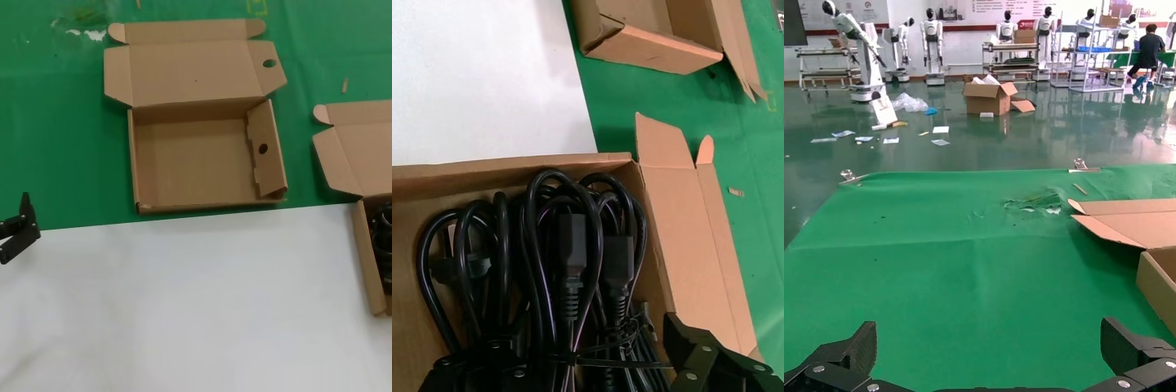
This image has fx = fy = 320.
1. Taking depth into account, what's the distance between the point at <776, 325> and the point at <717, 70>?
Approximately 375 millimetres
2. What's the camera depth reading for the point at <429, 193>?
Approximately 180 millimetres
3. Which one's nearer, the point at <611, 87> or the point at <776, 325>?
The point at <611, 87>
